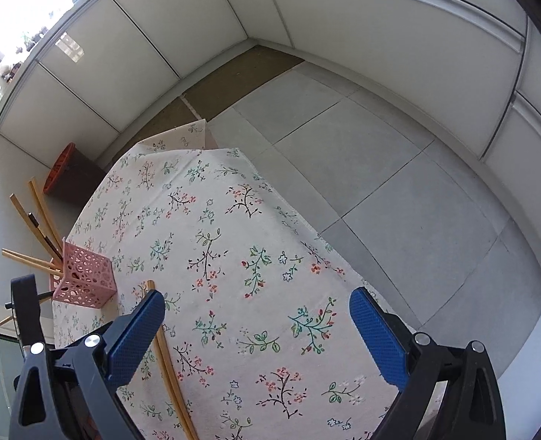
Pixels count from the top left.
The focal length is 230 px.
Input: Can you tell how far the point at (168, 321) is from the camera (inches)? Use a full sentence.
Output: From where the picture was taken, the point at (168, 321) is about 9.6 inches away.
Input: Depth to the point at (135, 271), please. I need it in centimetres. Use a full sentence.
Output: The camera sees the point at (135, 271) at a depth of 29.4 centimetres.
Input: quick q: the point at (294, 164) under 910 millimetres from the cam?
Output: Yes
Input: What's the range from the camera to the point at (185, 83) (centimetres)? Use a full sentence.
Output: The z-distance from the camera to the point at (185, 83) is 95.4 centimetres.
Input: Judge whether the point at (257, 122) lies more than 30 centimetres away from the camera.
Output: Yes
